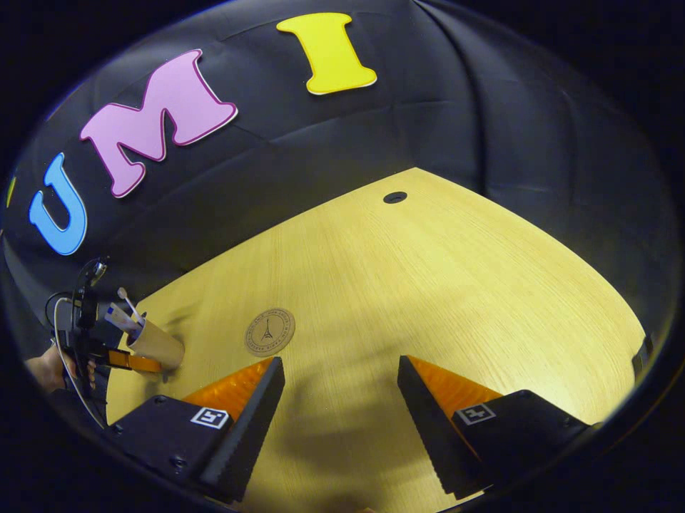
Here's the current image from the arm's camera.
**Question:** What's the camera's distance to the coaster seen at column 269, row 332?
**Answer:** around 29.5 centimetres

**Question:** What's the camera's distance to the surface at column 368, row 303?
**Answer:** around 27.6 centimetres

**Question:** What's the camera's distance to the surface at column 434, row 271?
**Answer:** around 27.6 centimetres

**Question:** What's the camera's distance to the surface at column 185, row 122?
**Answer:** around 30.6 centimetres

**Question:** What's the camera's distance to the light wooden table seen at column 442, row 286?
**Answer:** around 25.3 centimetres

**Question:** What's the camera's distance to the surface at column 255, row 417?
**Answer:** around 7.5 centimetres

